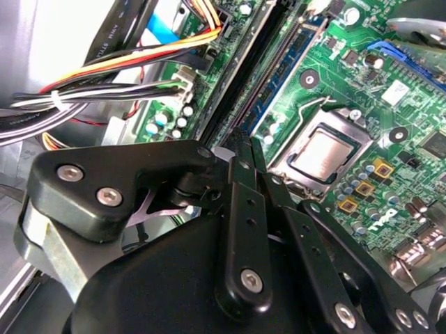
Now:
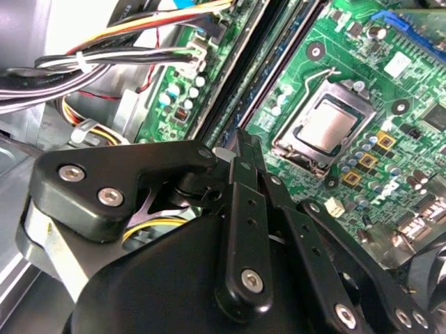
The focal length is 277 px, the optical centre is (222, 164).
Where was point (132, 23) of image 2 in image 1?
[109, 62]
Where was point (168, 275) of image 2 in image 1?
on the gripper
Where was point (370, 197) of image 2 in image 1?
[367, 224]
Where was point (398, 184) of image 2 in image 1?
[396, 211]
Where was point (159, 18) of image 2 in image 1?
[138, 56]
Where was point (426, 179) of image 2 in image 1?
[426, 208]
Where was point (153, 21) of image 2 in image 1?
[132, 60]
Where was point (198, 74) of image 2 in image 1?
[185, 105]
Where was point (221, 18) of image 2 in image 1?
[208, 47]
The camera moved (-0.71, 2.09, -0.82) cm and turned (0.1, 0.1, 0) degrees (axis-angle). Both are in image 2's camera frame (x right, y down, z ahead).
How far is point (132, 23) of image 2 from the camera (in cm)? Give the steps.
Match in image 1: (109, 62)
Lens distortion: small
Without the rotation = (109, 62) rotated by (-0.1, -0.1, 0) degrees = (109, 62)
Disparity in y = 62 − 23 = 39 px
Pixels from centre = 62 − 164 = -102 px
Depth = (focal length × move down − pixels from centre × move ahead) / disparity = (277 × 2.09 − (-102) × (-0.82)) / 39 = (578.93 − 83.64) / 39 = 495.29 / 39 = 12.7 cm
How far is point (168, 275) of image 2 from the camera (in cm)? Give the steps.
Match in image 1: it moves with the camera, so can't triangulate
Estimated depth ≈ 6.4 cm
